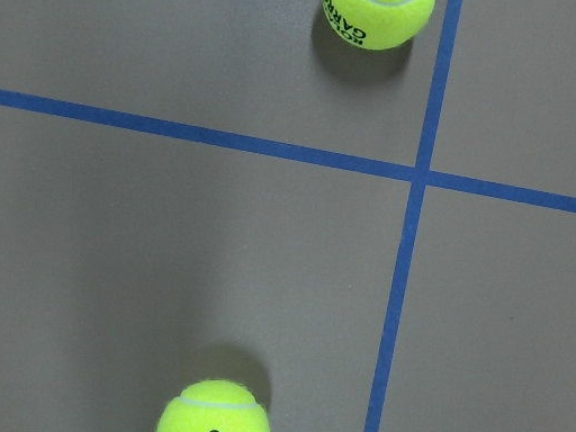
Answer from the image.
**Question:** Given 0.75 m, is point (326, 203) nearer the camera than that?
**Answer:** Yes

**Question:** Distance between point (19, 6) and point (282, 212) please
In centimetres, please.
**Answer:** Just about 22 cm.

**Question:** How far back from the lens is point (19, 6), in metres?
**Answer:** It's 0.33 m away.

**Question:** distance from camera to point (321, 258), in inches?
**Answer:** 14 in from the camera.

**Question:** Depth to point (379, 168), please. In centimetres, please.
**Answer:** Point (379, 168) sits about 35 cm away.

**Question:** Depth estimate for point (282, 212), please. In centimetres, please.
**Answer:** The camera is 35 cm from point (282, 212).

